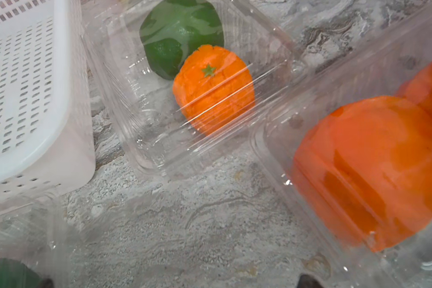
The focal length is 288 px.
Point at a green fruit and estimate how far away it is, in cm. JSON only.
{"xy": [180, 30], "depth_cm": 23.2}
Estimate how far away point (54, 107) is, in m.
0.160
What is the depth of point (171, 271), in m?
0.201
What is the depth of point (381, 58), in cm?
23.6
